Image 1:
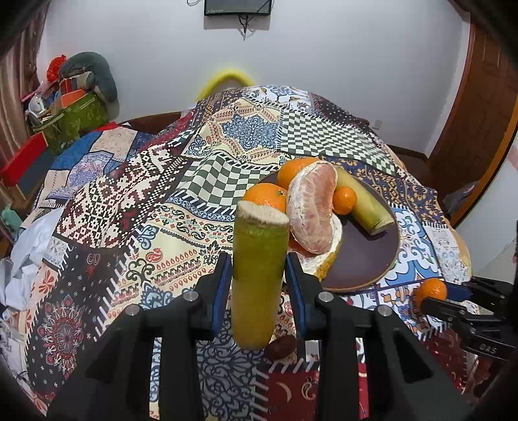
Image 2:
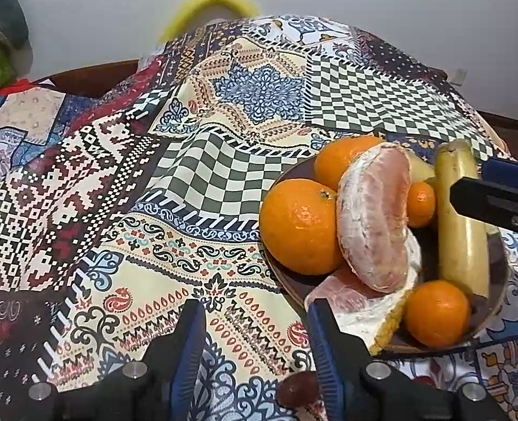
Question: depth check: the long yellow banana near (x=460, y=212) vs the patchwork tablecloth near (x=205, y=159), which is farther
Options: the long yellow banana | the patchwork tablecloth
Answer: the patchwork tablecloth

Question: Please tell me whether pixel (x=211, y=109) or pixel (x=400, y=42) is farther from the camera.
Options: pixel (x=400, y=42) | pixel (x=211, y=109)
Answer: pixel (x=400, y=42)

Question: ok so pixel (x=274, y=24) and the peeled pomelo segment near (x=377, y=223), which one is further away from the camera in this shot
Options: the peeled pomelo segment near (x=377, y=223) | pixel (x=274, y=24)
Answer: pixel (x=274, y=24)

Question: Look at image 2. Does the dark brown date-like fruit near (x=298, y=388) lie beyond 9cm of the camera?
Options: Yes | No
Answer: Yes

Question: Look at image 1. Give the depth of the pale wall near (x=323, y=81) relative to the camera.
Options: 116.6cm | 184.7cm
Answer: 116.6cm

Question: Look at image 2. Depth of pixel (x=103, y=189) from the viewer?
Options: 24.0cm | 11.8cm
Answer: 24.0cm

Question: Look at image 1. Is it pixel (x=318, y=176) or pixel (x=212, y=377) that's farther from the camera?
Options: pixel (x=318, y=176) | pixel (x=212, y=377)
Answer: pixel (x=318, y=176)

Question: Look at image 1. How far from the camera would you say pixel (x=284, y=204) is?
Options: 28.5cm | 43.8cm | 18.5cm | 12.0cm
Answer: 18.5cm

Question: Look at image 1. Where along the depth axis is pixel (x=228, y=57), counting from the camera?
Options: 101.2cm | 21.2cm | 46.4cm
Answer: 101.2cm

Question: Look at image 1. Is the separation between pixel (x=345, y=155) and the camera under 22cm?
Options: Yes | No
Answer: No

